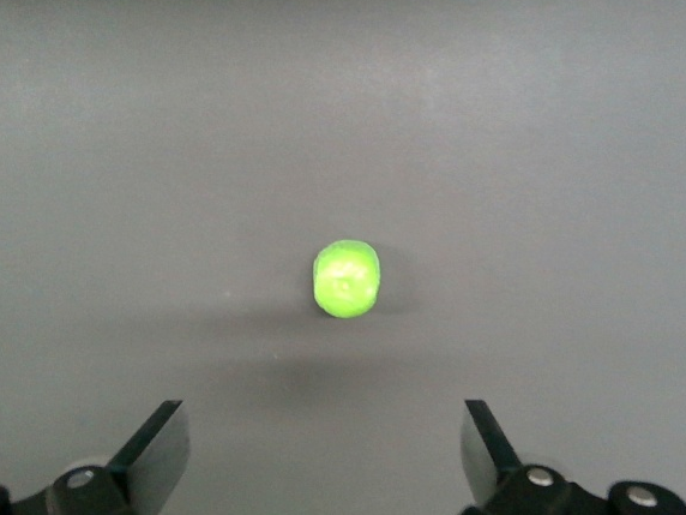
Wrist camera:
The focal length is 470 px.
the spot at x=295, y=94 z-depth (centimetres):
46.4
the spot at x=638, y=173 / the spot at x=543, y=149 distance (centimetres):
10.0
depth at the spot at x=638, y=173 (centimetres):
46.5
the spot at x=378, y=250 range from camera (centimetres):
48.8
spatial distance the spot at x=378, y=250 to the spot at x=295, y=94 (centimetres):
17.9
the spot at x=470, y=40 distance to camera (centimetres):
44.9
